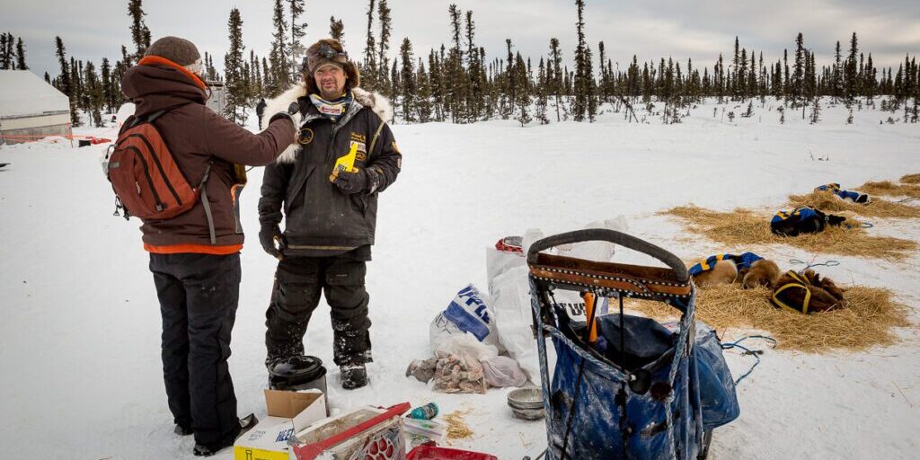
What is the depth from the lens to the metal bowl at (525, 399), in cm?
269.3
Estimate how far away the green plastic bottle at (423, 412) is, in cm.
260.5
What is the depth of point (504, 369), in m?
3.119
